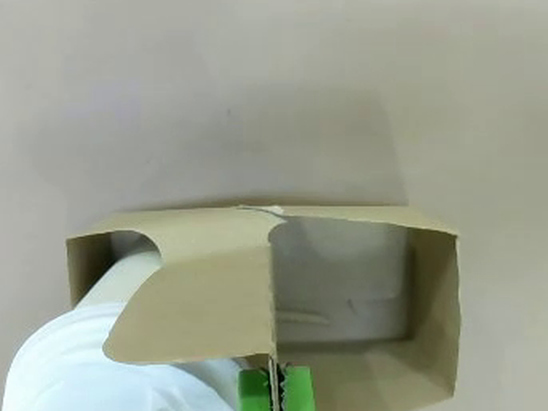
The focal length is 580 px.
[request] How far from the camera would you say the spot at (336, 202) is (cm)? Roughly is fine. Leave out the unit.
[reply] 34
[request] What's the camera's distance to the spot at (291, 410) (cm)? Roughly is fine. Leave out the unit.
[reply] 13
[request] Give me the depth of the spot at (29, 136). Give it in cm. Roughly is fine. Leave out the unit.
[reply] 33
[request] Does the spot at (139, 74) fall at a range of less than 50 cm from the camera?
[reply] Yes.
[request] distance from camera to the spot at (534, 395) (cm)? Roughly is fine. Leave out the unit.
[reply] 36
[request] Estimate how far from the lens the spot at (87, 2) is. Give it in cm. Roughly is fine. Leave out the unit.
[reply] 32
